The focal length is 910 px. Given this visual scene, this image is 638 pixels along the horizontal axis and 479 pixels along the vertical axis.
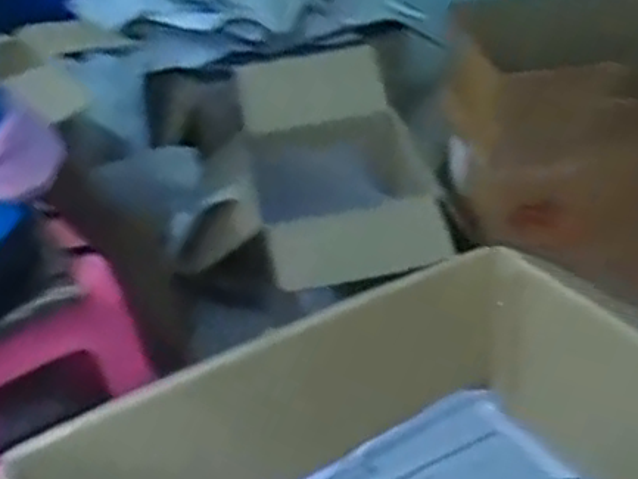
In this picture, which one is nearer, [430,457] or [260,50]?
[430,457]

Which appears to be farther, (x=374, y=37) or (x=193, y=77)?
(x=374, y=37)

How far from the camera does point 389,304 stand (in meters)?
0.88

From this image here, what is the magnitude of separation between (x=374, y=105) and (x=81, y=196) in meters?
0.61

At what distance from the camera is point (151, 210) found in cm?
180.0

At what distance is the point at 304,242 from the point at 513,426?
692mm

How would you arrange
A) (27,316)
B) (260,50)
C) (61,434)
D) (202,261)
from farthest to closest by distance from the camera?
(260,50) → (202,261) → (27,316) → (61,434)

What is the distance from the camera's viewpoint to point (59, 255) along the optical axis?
47.47 inches

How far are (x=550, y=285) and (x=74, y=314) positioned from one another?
0.62 m

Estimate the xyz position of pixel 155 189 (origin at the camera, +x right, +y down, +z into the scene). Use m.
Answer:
(-0.318, -0.097, 1.781)

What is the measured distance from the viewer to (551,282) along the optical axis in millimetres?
844

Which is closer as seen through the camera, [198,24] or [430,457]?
[430,457]

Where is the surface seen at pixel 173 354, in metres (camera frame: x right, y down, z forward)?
(-0.314, 0.248, 1.958)

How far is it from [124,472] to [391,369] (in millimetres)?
291

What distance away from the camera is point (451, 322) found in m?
0.89

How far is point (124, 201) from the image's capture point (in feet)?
5.85

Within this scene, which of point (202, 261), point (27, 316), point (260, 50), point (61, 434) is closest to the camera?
point (61, 434)

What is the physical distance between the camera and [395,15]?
2250mm

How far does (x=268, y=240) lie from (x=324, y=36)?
73.7 cm

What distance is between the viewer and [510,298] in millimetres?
858

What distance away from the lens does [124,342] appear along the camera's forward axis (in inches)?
47.74

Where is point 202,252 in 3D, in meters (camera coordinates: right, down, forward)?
(-0.209, 0.024, 1.639)

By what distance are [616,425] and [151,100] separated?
136.2 cm
